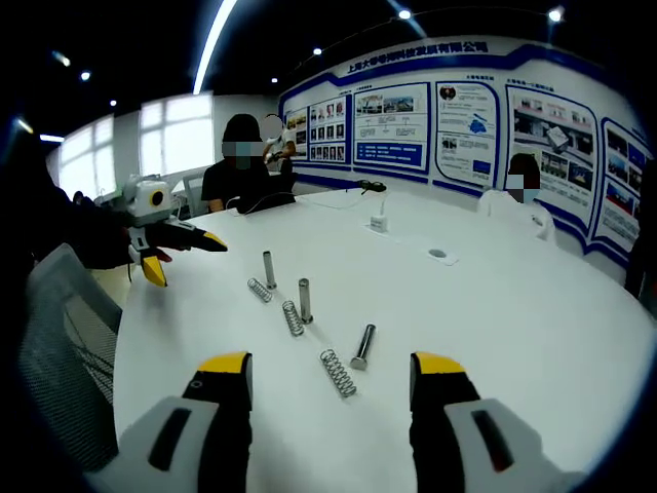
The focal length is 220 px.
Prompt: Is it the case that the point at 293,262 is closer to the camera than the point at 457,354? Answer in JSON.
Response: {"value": false}

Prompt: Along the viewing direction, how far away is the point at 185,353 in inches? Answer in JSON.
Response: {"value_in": 7.4}

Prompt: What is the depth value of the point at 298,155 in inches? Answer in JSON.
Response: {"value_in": 153.2}

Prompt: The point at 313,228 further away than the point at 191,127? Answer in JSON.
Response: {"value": false}

